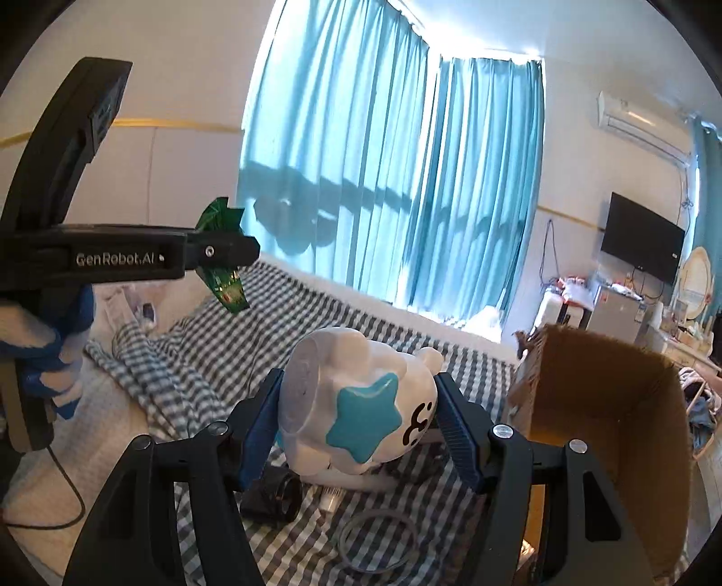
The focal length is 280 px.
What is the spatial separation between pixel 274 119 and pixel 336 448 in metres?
1.206

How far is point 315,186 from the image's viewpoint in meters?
1.194

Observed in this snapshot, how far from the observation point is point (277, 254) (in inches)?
48.53

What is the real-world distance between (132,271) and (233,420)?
7.0cm

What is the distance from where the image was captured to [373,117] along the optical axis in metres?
1.373

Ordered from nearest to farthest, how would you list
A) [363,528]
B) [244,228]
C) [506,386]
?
1. [363,528]
2. [506,386]
3. [244,228]

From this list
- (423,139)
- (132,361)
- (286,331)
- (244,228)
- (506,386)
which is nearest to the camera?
(132,361)

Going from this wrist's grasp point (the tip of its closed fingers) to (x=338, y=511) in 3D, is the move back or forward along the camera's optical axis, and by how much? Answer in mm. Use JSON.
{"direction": "forward", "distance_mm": 130}

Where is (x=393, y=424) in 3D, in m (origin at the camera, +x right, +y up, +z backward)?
(0.011, -0.039, -0.083)

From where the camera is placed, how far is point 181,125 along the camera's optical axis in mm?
598

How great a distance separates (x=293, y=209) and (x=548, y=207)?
1732mm

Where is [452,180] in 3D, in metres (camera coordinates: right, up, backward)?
(0.755, 0.993, -2.037)

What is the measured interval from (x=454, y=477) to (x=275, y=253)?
3.818 feet

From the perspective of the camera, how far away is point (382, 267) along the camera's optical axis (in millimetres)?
2133

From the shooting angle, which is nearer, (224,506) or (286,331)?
(224,506)

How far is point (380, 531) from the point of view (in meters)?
0.238

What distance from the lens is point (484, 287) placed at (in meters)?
2.091

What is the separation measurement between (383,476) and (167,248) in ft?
1.055

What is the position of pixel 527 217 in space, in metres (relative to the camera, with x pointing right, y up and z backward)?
(1.229, 0.621, -1.724)

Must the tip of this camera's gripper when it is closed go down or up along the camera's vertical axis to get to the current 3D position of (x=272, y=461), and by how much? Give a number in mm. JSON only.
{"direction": "down", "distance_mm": 156}

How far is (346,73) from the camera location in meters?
1.078

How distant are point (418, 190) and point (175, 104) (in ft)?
6.282

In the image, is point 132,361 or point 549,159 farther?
point 549,159

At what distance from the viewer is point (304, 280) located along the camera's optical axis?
65.8cm

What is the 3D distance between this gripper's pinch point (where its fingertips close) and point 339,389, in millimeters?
51

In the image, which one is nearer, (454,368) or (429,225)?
(454,368)

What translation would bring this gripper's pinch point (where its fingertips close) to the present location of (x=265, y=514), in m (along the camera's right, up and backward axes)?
(-0.097, -0.177, -0.079)
